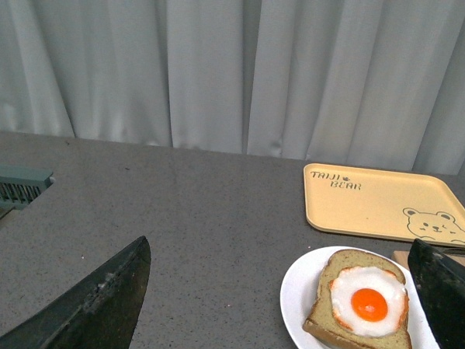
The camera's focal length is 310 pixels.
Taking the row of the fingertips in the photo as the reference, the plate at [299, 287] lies below it.
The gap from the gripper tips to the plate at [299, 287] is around 0.321 m.
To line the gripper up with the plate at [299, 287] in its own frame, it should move 0.056 m to the right and 0.240 m down.
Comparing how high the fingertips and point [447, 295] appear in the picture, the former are higher.
